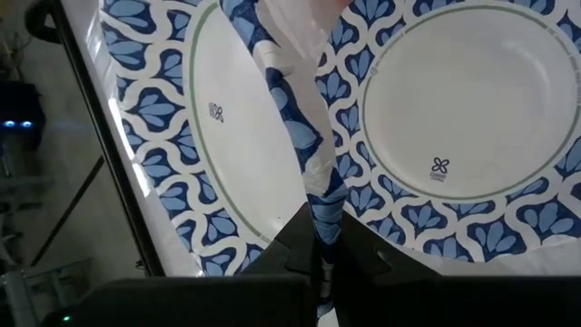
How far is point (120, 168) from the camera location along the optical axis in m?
0.474

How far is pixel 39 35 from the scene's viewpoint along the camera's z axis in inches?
24.05

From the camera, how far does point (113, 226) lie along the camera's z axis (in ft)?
7.001

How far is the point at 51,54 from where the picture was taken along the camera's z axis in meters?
2.509

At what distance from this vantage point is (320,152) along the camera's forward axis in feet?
0.221

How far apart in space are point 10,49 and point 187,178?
4158 millimetres

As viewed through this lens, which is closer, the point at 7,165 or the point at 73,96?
the point at 73,96

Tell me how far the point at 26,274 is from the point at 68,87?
5.011 ft

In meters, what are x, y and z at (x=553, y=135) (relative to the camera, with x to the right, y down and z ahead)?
(0.134, -0.016, 0.150)

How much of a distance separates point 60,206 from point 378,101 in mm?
3296

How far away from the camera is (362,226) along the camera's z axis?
0.084m

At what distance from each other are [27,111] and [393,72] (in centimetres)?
372.0

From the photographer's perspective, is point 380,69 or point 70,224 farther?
point 70,224

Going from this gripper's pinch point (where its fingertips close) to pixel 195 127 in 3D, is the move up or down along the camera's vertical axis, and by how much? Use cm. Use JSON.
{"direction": "up", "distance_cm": 3.9}

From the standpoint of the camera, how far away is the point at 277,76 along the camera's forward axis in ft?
0.213

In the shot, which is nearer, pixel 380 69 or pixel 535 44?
pixel 535 44

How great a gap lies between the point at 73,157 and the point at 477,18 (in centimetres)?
298.0

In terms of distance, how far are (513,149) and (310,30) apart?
0.151m

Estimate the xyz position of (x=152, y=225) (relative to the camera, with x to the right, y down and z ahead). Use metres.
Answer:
(-0.214, 0.090, 0.443)

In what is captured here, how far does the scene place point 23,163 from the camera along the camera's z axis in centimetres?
295.8

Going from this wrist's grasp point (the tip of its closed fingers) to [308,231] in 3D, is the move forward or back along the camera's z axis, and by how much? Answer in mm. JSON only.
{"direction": "back", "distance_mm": 29}

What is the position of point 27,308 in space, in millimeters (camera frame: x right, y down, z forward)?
(-1984, 1062, 2174)

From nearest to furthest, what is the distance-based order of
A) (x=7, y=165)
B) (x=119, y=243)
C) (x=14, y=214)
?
(x=119, y=243) < (x=7, y=165) < (x=14, y=214)

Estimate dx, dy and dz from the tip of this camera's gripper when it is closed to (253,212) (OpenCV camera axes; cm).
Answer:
(-3.0, 0.4, 3.7)

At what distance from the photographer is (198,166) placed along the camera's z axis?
0.155m

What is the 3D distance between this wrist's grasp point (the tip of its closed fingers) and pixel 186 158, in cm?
8.4

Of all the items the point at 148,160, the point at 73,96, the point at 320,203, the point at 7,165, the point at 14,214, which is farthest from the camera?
the point at 14,214
